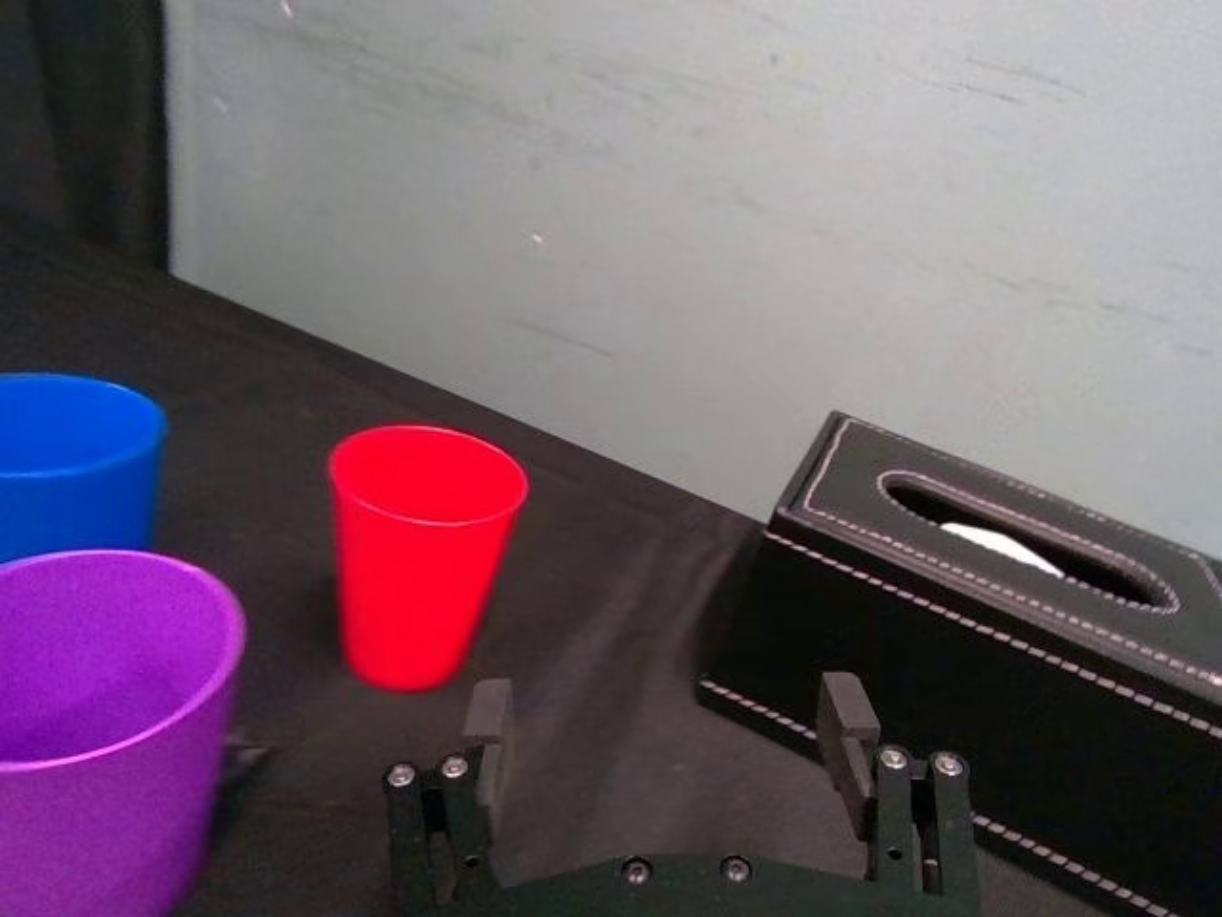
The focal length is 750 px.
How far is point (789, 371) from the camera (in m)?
0.704
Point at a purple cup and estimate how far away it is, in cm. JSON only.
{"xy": [107, 725], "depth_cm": 20.3}
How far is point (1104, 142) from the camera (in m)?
0.556
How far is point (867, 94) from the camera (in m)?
0.601
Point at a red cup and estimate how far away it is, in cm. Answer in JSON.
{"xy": [422, 554], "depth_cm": 23.2}
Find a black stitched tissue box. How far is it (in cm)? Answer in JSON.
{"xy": [993, 631], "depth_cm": 24.5}
